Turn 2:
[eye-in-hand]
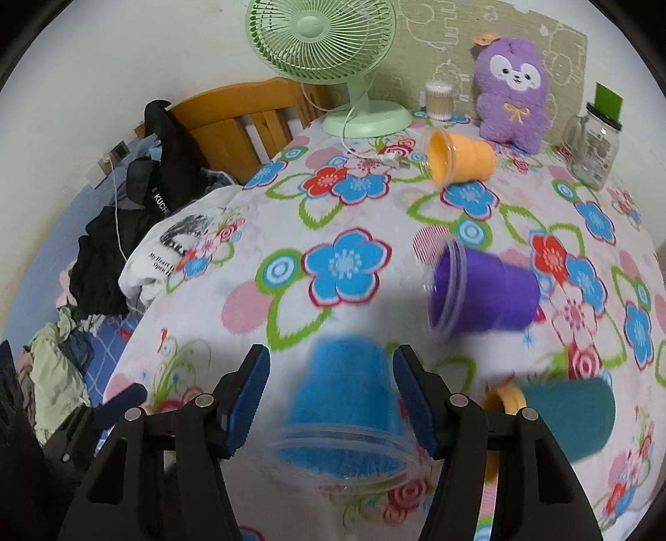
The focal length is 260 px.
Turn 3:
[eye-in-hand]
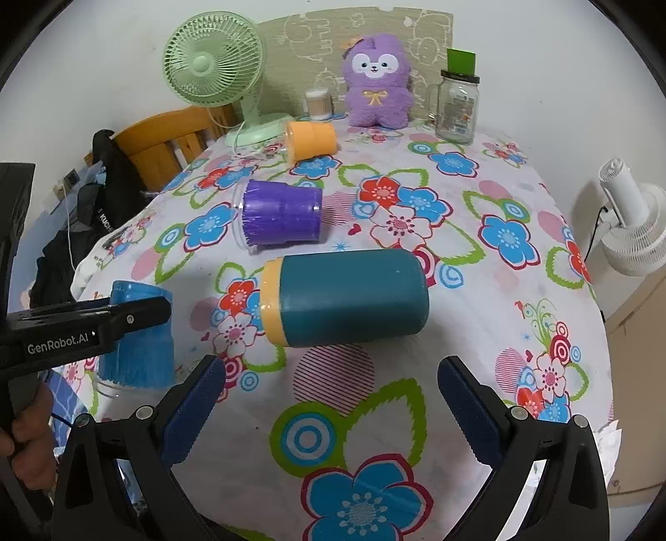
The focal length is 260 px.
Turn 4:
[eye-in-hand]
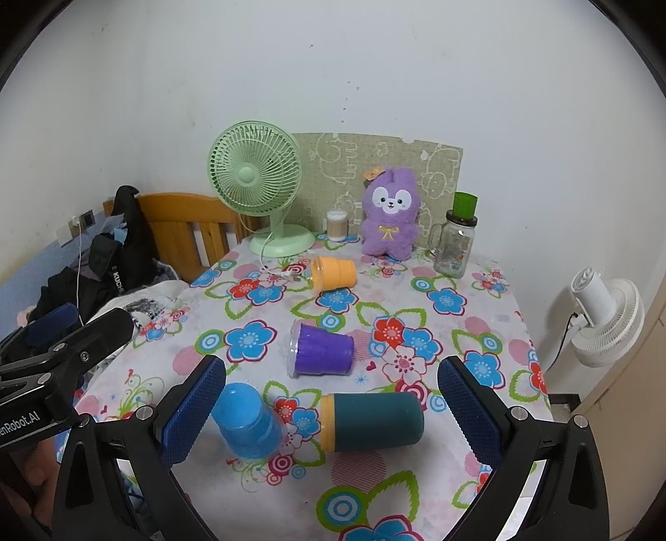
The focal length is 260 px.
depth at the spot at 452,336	39.1 cm
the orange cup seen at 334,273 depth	46.0 cm
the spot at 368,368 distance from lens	34.7 cm
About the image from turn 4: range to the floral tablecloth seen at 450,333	39.9 cm
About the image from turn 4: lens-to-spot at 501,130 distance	44.0 cm
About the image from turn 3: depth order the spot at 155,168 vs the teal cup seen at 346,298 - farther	the spot at 155,168
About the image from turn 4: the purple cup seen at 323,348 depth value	30.7 cm
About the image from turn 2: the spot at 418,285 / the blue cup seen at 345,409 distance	12.2 cm
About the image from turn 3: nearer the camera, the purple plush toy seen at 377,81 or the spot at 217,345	the spot at 217,345
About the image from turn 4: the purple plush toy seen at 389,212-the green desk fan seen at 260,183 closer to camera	the green desk fan
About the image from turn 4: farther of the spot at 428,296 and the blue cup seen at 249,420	the spot at 428,296
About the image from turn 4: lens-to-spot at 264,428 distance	21.7 cm
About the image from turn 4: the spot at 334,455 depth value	24.2 cm
